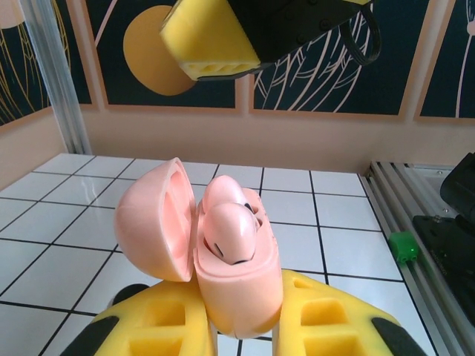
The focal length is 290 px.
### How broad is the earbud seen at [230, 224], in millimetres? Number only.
13

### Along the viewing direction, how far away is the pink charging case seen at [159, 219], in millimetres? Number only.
64

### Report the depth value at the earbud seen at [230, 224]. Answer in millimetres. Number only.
66

